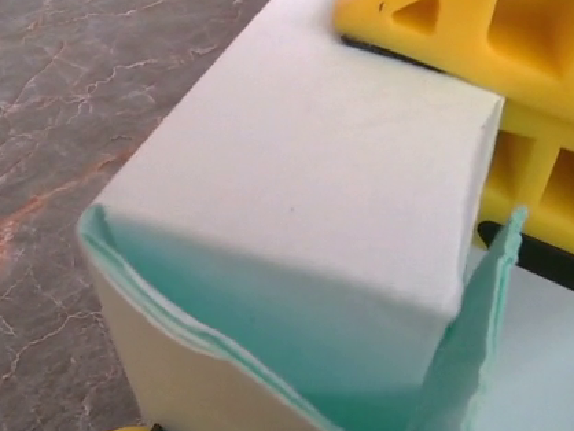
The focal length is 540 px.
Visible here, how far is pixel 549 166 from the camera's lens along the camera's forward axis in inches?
2.84

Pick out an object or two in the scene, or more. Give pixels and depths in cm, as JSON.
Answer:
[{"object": "paper box", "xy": [308, 196], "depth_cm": 5.5}]

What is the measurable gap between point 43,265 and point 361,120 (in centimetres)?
13.9

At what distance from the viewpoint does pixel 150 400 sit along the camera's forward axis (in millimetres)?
79

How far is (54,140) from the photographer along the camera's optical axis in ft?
0.665

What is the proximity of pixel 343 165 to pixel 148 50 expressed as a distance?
20.6 cm

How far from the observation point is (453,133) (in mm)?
64

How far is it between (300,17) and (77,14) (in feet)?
0.672

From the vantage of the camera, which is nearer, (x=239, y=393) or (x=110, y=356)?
(x=239, y=393)

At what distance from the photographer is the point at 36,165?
194 mm

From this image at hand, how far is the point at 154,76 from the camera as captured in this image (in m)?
0.233

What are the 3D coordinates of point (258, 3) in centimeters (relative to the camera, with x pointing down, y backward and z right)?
(-10.5, -27.6, -1.4)

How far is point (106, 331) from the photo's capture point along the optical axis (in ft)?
0.523

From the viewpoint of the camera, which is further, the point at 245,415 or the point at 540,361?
the point at 540,361

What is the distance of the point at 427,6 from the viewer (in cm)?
7.2

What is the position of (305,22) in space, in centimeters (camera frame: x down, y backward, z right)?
(-2.8, -8.2, 0.3)

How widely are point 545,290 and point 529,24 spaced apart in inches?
5.65

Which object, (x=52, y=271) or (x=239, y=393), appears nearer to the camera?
(x=239, y=393)
